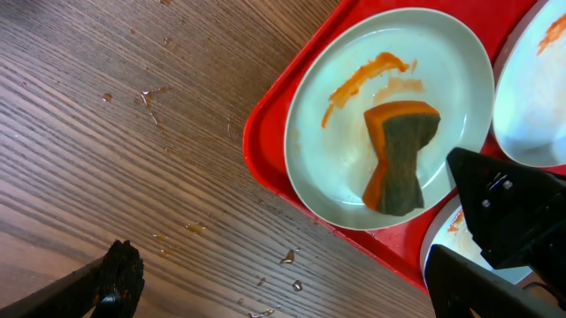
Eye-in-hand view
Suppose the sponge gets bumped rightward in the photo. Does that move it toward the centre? no
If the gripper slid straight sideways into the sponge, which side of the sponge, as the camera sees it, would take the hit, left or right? left
